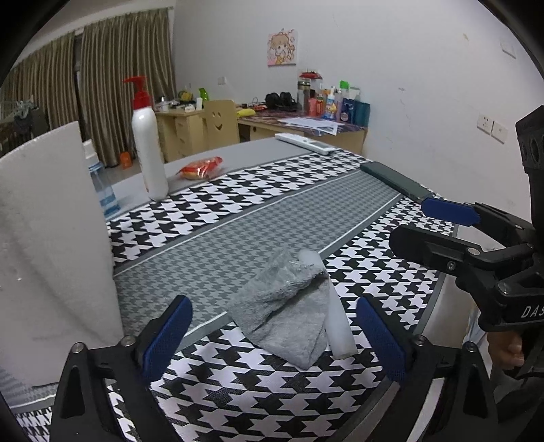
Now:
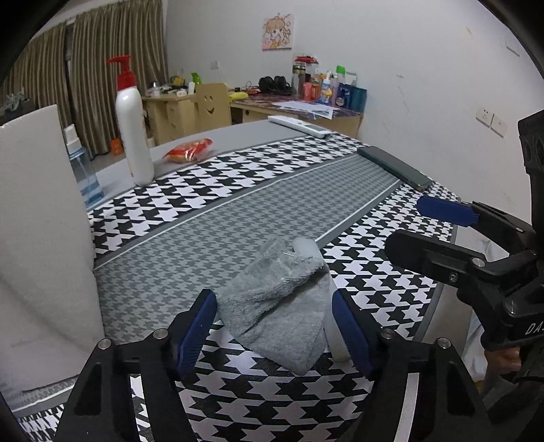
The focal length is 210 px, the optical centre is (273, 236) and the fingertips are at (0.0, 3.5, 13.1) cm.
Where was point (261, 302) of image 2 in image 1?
[269, 303]
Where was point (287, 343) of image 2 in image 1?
[292, 340]
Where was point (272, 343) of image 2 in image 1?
[279, 340]
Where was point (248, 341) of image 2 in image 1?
[257, 338]
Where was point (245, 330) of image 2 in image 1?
[256, 328]
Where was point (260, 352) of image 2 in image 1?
[268, 348]
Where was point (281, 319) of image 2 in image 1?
[287, 319]
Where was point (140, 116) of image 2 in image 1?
[155, 135]
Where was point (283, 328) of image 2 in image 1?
[288, 327]
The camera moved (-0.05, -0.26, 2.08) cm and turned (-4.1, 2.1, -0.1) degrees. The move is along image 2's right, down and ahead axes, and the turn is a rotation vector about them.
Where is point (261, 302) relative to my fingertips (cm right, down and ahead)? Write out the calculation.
Same point in image 1: (269, 303)
Lens distortion: small
Without the rotation = (269, 303) rotated by (4.1, -2.1, 0.1) degrees = (261, 287)
Parallax in y = 287 - 302 = -15 px
Pixels from centre = 287 - 236 = 51 px
Depth = (focal length * move down - pixels from centre * move ahead) / parallax = (210 * (-0.26) - 51 * 2.08) / (-15) = (-54.6 - 106.08) / (-15) = -160.68 / (-15) = 10.7 cm
Right of the camera = (x - centre x) * depth / focal length = (261 - 273) * 10.7 / 210 = -0.6 cm
Down from the camera = (y - centre y) * depth / focal length = (302 - 236) * 10.7 / 210 = 3.4 cm
From the fingertips = (right, down, depth) - fingertips = (-0.6, 3.4, 10.7) - (0.0, 3.5, 13.1) = (-0.6, -0.1, -2.4) cm
Between the fingers? yes
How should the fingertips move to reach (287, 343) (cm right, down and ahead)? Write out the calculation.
Same point in image 1: (292, 340)
Lens distortion: small
Without the rotation = (292, 340) rotated by (4.1, -2.1, 0.1) degrees = (284, 322)
Parallax in y = 322 - 343 = -21 px
Pixels from centre = 322 - 236 = 86 px
Depth = (focal length * move down - pixels from centre * move ahead) / parallax = (210 * (-0.26) - 86 * 2.08) / (-21) = (-54.6 - 178.88) / (-21) = -233.48 / (-21) = 11.1 cm
Right of the camera ~ 0.8 cm
Down from the camera ~ 6.2 cm
From the fingertips = (right, down, depth) - fingertips = (0.8, 6.2, 11.1) - (0.0, 3.5, 13.1) = (0.8, 2.7, -2.0) cm
Between the fingers? no
